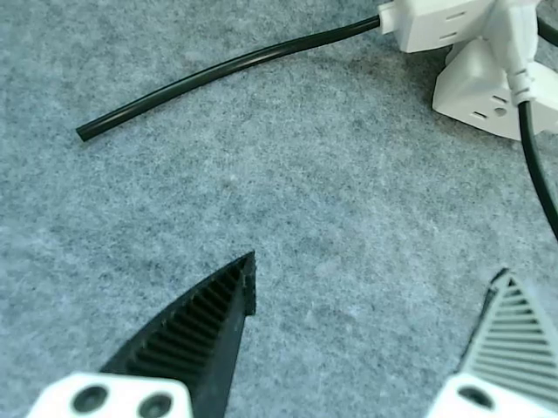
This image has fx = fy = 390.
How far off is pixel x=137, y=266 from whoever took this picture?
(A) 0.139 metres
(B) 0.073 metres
A

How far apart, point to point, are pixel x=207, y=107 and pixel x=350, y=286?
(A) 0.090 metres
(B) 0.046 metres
A

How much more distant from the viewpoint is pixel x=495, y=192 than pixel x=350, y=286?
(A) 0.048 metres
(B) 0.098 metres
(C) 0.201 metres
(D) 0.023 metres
D

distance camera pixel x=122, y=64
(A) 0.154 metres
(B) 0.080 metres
A

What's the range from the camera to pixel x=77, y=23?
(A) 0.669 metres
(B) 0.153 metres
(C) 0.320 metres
B

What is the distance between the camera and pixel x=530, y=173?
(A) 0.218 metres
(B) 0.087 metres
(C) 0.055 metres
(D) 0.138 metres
D

